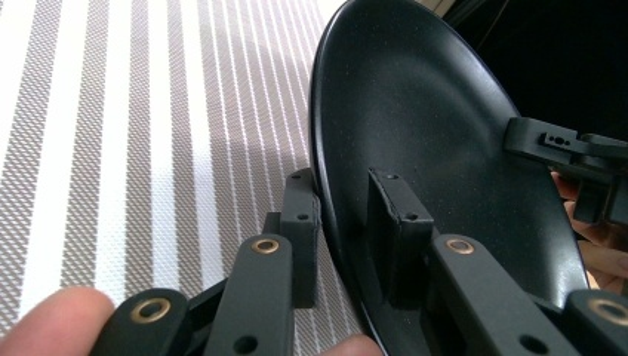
Of the two, the grey-and-white placemat at (148, 111) and the spot at (209, 303), the one nearest the camera is the spot at (209, 303).
Checking the spot at (77, 224) against the spot at (222, 178), the one with less depth is the spot at (77, 224).
Of the spot at (570, 63) and the plate at (430, 126), the more remote from the camera is the spot at (570, 63).
The distance from the grey-and-white placemat at (148, 111) to the plate at (430, 126) is 6.5 in.
